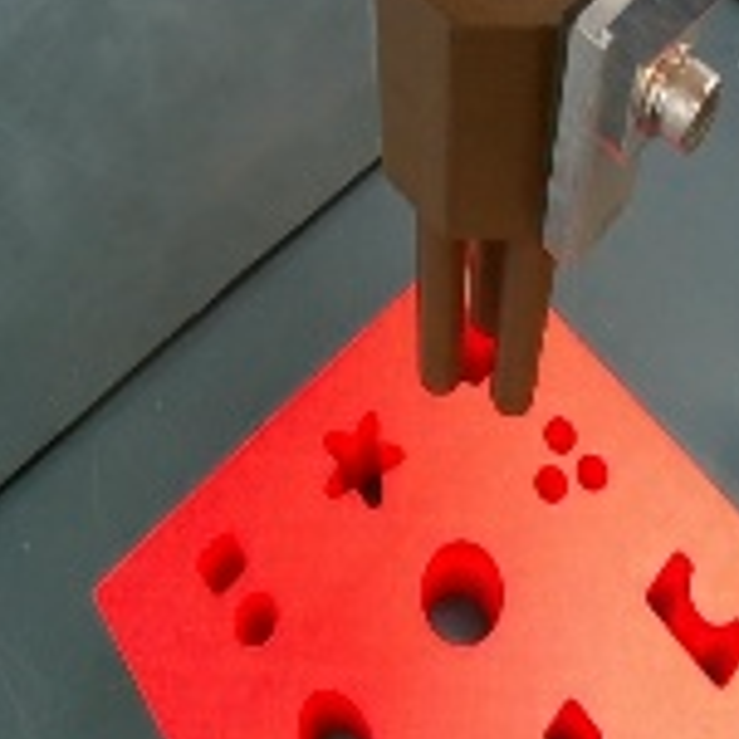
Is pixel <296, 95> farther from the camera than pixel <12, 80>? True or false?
true
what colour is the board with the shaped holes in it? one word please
red
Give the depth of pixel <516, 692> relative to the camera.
approx. 31.4 cm
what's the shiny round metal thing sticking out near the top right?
a bolt or screw head
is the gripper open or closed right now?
it looks closed on the pronged piece it's holding.
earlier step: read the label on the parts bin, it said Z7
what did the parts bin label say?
Z7
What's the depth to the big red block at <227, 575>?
approx. 36.4 cm
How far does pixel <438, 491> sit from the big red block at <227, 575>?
approx. 10.0 cm
